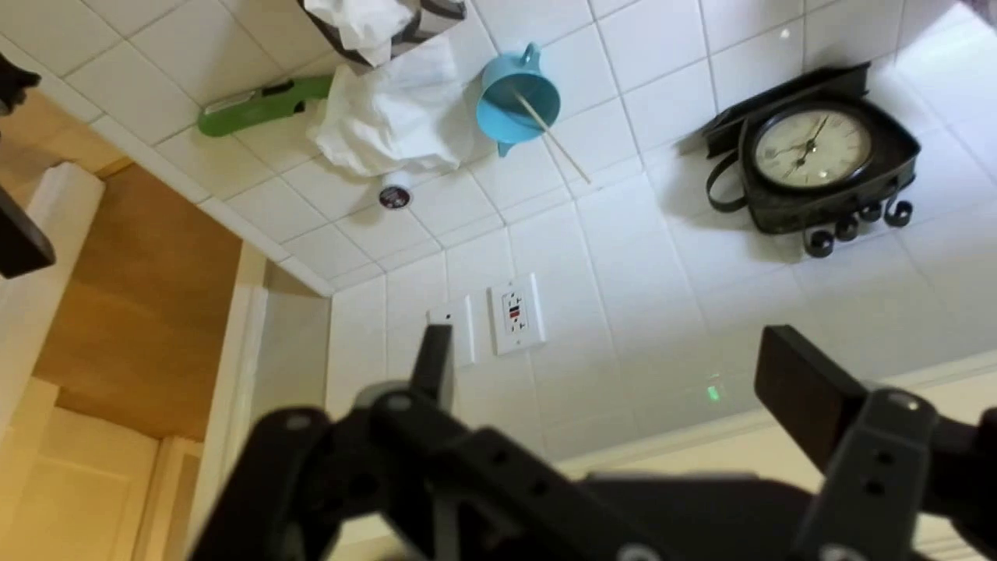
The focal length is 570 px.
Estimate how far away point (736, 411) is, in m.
0.619
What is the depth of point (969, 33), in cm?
71.2
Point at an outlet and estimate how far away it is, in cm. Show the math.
Pixel: (517, 320)
Edge pixels: (492, 318), (540, 310)
Apparent size = sqrt((540 - 492)^2 + (318 - 310)^2) = 49 px
Actual size: about 6.9 cm
Depth = focal length * actual size / apparent size = 570 * 6.9 / 49 = 80.3 cm
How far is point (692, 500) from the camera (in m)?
0.091
